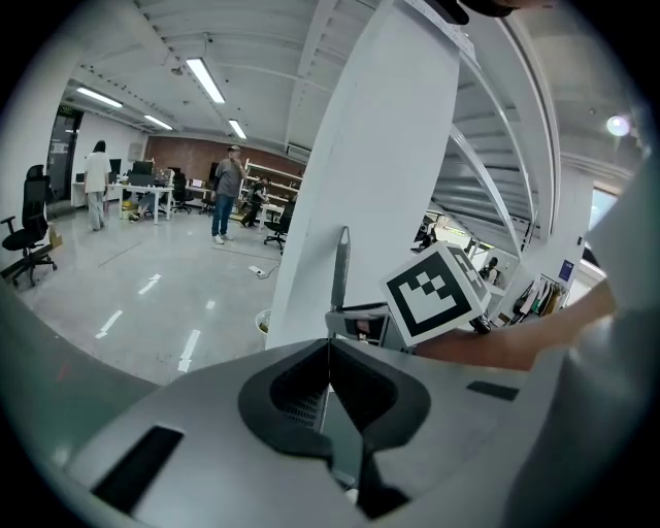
I need the actual distance from point column 293, row 189 to point column 338, row 163, not the on-screen one. I need it in m. Just the number.
=> 4.76
Locate a white column with one point.
=> column 371, row 155
